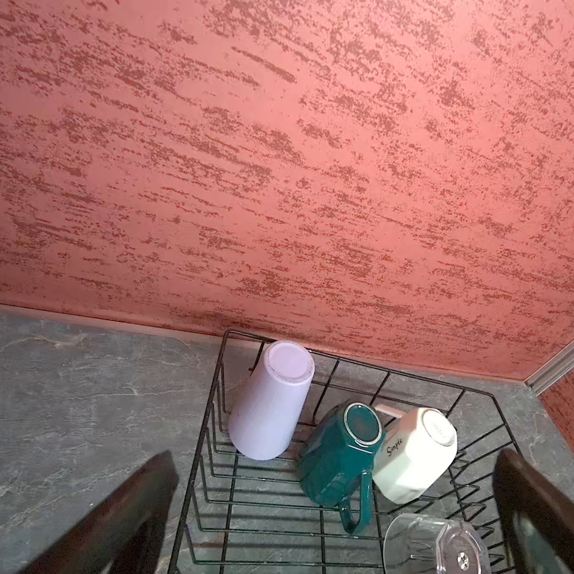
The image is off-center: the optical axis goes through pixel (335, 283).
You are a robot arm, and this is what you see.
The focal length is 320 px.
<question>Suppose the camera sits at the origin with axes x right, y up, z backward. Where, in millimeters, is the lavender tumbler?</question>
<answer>[-65, -113, -340]</answer>
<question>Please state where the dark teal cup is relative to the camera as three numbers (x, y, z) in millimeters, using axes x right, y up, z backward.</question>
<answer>[9, -162, -343]</answer>
